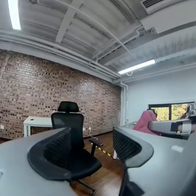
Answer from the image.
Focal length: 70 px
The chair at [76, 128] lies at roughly 1.00 m from the camera.
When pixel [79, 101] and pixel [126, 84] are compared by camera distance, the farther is pixel [126, 84].
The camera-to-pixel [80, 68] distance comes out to 2.25 m.
